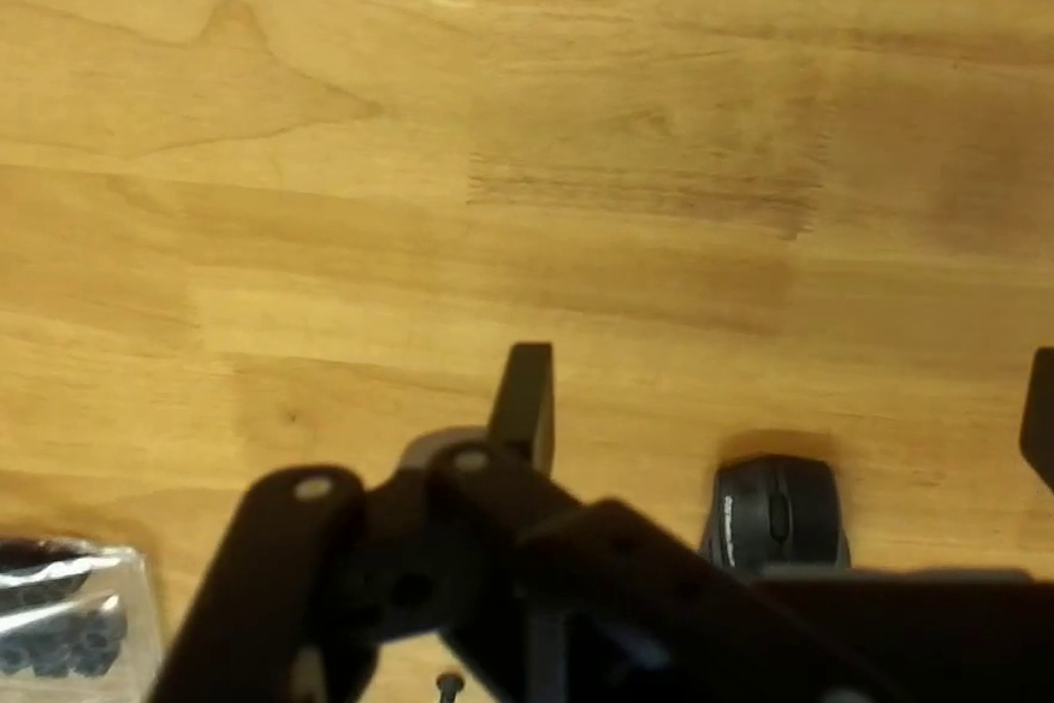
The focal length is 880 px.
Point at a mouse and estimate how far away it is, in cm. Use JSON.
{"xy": [776, 497], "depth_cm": 38.6}
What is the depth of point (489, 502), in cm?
10.7
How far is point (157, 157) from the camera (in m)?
0.342
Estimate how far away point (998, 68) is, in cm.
32.1
